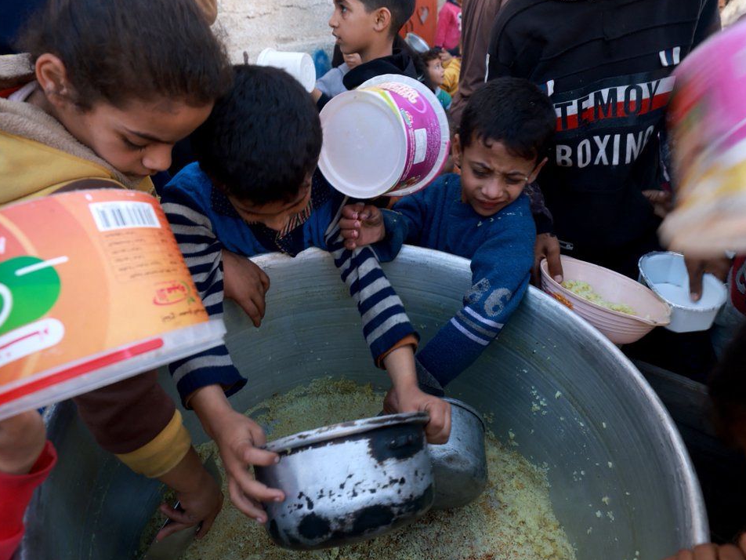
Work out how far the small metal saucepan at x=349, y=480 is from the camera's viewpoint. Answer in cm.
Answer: around 74.2 centimeters
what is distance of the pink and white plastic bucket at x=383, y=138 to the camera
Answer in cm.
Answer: around 94.0 centimeters
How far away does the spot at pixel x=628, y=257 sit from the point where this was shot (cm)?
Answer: around 129.8 centimeters
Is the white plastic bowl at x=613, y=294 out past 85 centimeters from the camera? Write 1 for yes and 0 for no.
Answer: 1
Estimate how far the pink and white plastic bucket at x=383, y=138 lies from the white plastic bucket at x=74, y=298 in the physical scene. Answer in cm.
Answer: around 58.4 centimeters
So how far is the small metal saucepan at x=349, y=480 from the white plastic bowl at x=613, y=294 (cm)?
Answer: around 64.8 centimeters
